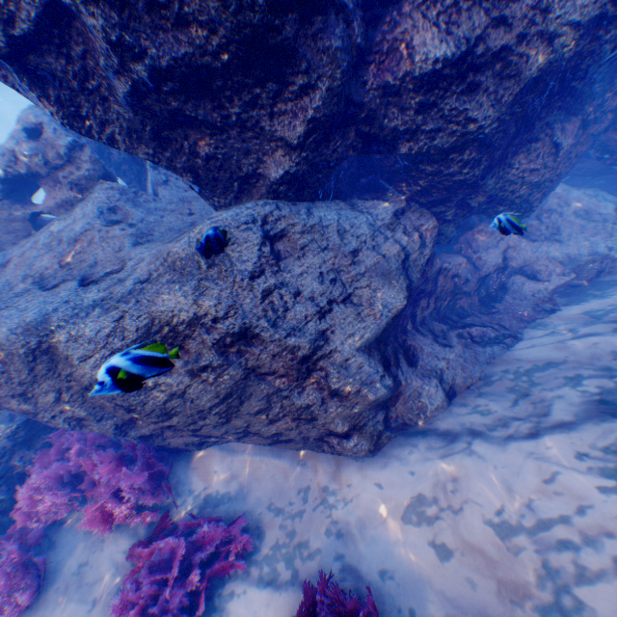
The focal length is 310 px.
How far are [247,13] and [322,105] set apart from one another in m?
1.06

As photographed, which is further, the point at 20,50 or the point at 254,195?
the point at 254,195

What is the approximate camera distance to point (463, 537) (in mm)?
3146

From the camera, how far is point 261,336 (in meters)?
3.79

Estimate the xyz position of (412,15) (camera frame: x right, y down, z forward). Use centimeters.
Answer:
(108, -305, 322)

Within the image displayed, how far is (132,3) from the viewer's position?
2.38m

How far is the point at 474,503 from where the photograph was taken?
10.9ft

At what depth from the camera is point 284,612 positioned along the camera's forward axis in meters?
3.51

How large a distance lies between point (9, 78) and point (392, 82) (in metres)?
3.93

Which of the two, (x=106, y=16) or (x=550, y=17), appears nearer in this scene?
(x=106, y=16)

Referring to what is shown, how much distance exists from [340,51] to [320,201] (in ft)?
5.86

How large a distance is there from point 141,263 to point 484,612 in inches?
197

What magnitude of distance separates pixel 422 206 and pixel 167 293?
4.25 metres

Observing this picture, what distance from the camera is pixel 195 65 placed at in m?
2.82

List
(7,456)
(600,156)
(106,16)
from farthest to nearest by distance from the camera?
(600,156)
(7,456)
(106,16)

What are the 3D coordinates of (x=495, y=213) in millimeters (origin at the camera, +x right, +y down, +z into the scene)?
(3597, -1831, 5949)

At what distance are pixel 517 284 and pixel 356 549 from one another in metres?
6.07

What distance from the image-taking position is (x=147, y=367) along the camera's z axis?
6.50 ft

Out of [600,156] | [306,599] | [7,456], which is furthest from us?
[600,156]

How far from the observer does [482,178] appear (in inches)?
187

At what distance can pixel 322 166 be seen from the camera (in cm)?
400

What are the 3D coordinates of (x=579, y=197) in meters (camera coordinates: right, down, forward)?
(6.85, -2.81, 7.79)

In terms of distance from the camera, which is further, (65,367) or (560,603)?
(65,367)
